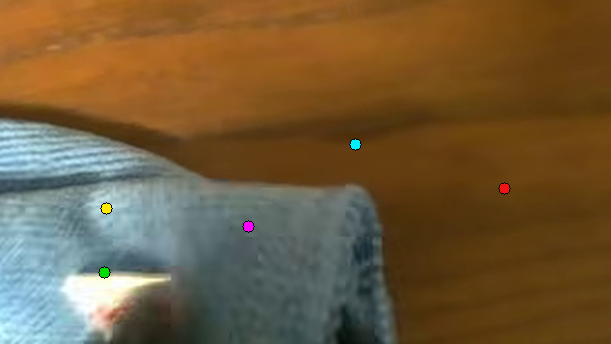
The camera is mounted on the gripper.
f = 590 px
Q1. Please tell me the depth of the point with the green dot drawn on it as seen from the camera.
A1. Approximately 108 millimetres

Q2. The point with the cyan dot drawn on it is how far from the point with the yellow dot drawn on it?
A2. Approximately 50 millimetres

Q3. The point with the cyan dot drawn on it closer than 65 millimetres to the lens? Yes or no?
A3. No

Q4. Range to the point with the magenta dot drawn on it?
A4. Approximately 94 millimetres

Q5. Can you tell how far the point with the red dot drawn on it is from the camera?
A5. Approximately 117 millimetres

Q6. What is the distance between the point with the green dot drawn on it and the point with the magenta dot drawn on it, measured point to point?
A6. Approximately 33 millimetres

